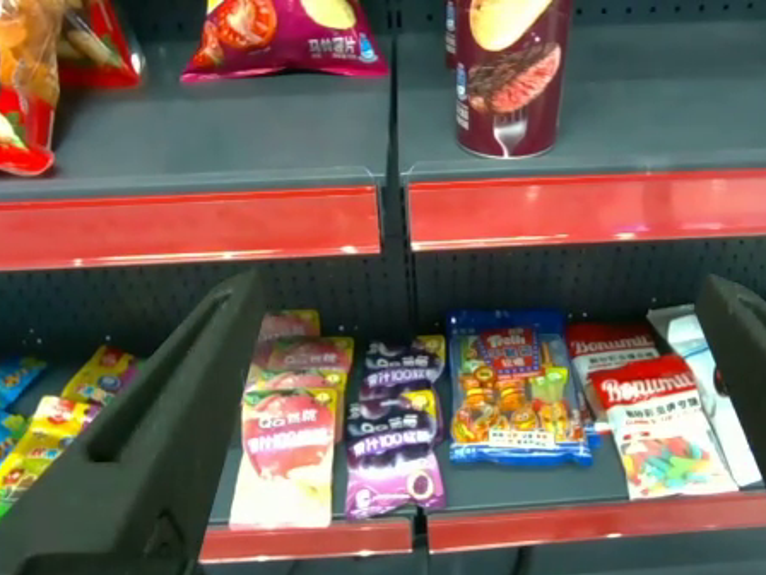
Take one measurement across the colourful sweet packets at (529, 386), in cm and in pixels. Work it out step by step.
Physical size ≈ 15.4 cm
Opposite edges: (452, 386), (575, 386)
Size in the image = 575 - 452 = 123 px
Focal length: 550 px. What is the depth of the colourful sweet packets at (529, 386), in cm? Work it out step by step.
Distance from the camera = focal length · physical size / size in the image = 550 · 15.4 / 123 = 68.9 cm
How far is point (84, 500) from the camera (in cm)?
7.0
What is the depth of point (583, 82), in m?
0.433
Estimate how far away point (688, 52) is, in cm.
48.7
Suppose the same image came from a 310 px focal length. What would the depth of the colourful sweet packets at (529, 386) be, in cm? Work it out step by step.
Distance from the camera = focal length · physical size / size in the image = 310 · 15.4 / 123 = 38.8 cm
